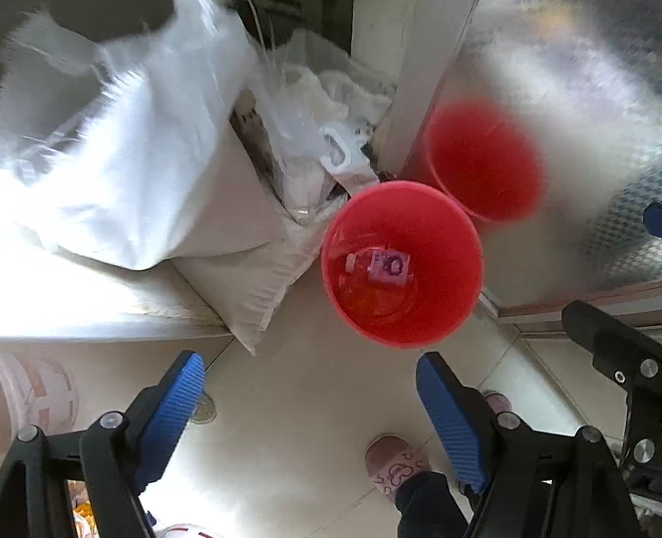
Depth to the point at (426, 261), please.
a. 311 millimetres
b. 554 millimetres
b
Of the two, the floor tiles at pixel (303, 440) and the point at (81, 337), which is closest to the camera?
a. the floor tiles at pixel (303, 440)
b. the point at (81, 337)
b
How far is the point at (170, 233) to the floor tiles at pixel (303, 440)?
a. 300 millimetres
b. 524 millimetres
b
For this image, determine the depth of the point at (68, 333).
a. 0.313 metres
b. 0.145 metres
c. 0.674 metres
b
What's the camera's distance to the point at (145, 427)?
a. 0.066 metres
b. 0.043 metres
a
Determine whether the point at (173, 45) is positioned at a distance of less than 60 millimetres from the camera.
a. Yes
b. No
b
